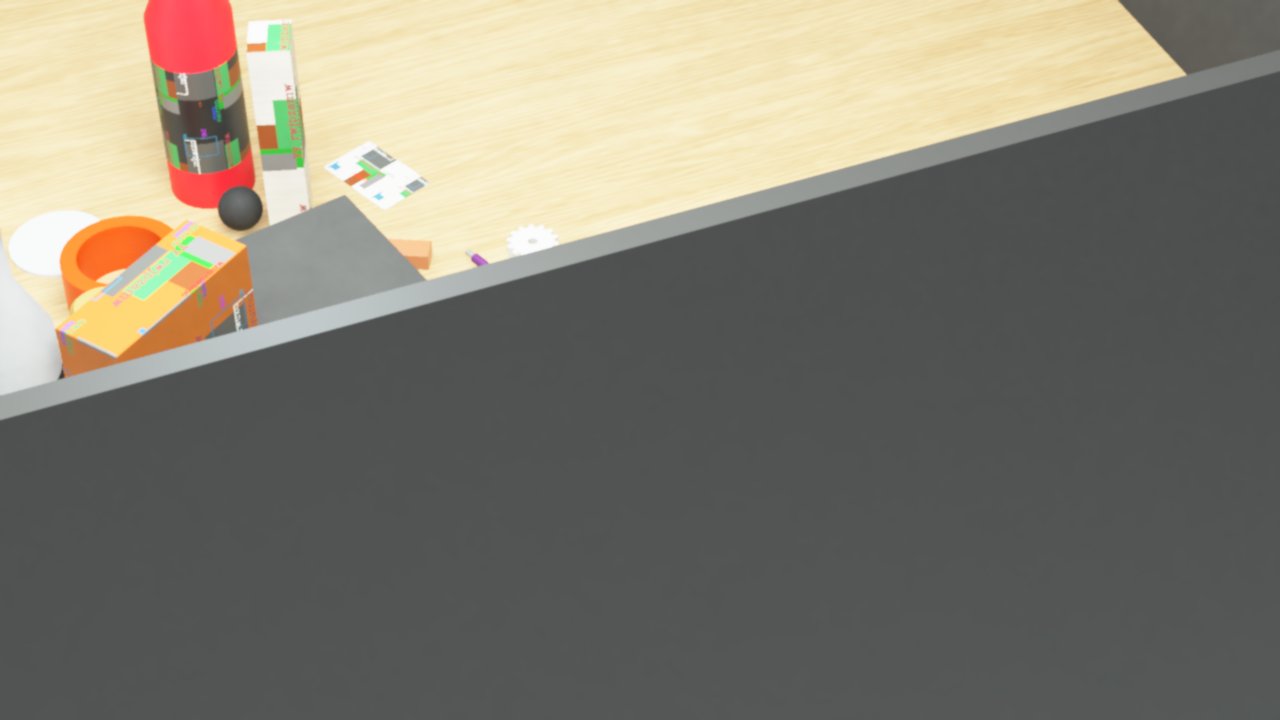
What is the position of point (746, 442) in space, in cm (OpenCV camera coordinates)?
(7.0, 5.4, 180.6)

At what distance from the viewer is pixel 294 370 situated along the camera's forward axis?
5.291ft

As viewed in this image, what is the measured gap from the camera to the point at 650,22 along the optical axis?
8.698ft

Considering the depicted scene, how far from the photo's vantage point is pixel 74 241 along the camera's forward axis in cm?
234.5

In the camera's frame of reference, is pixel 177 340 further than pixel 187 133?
No

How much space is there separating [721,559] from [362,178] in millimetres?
742

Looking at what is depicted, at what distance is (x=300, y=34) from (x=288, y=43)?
35.3cm

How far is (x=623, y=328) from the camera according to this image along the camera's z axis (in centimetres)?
169.5

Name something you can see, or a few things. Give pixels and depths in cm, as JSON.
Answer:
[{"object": "ball", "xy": [240, 208], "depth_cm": 240.0}, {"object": "card", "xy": [377, 175], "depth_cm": 248.2}]

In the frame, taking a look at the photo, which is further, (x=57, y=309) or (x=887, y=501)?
(x=57, y=309)

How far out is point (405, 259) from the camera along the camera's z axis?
7.412 ft

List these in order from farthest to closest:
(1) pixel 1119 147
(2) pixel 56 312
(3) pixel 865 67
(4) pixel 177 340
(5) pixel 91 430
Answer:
1. (3) pixel 865 67
2. (2) pixel 56 312
3. (4) pixel 177 340
4. (1) pixel 1119 147
5. (5) pixel 91 430

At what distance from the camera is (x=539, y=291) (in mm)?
1648

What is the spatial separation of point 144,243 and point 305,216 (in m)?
0.163

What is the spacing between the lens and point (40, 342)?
203.5 centimetres

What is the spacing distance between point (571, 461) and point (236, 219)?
0.743m

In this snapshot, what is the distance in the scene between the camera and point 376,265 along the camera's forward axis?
225.4 cm

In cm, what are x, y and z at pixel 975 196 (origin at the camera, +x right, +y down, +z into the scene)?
(21.3, -10.4, 174.1)
